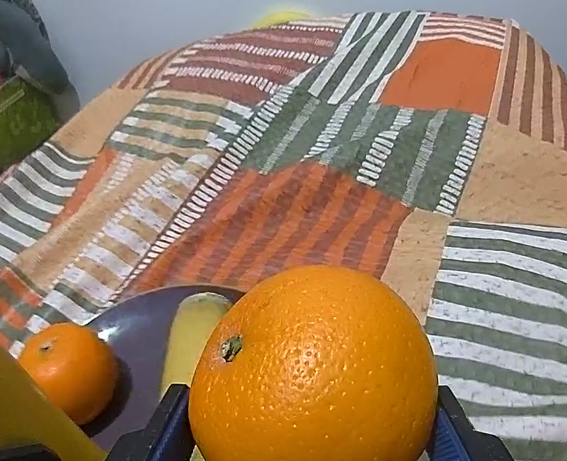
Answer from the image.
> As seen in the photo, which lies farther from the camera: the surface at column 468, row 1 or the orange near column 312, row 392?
surface at column 468, row 1
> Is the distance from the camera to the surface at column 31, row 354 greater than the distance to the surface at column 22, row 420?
Yes
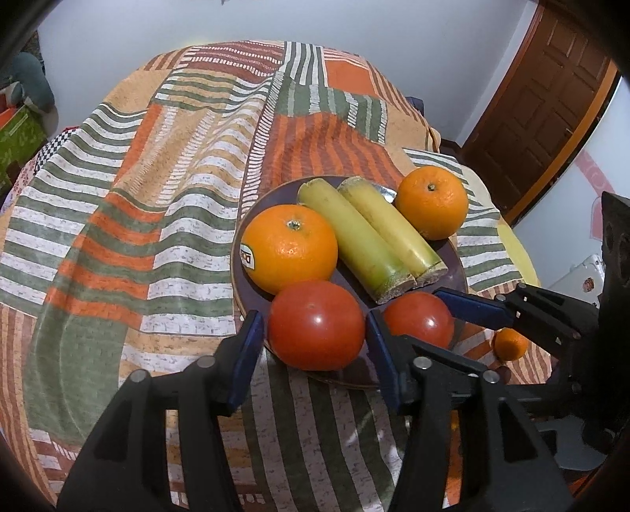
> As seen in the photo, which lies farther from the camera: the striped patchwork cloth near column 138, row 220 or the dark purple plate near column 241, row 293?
striped patchwork cloth
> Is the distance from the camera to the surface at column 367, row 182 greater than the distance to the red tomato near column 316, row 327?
Yes
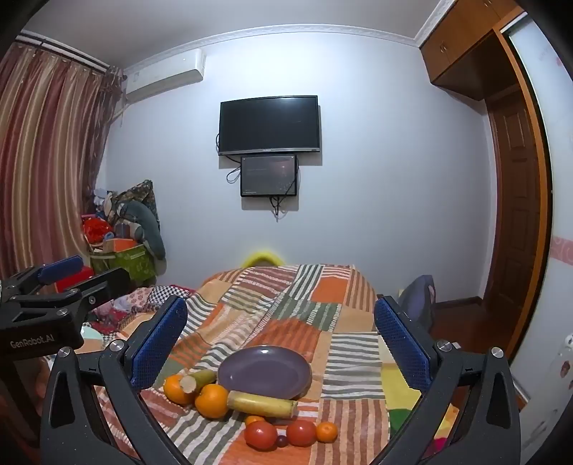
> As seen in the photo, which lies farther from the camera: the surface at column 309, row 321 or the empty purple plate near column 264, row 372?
surface at column 309, row 321
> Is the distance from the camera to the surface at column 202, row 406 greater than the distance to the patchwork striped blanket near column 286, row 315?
No
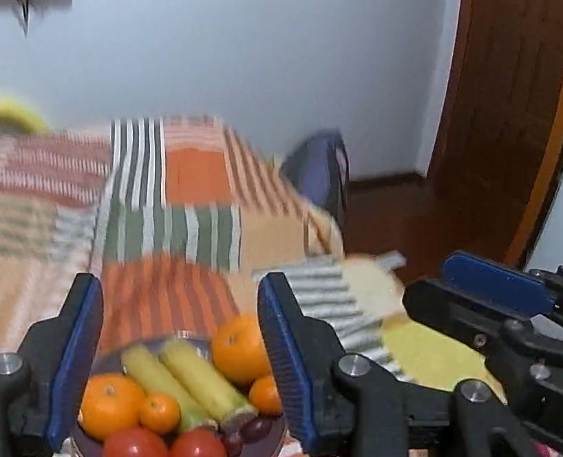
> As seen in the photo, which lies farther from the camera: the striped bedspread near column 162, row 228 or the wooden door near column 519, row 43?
wooden door
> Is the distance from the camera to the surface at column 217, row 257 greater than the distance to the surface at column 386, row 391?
Yes
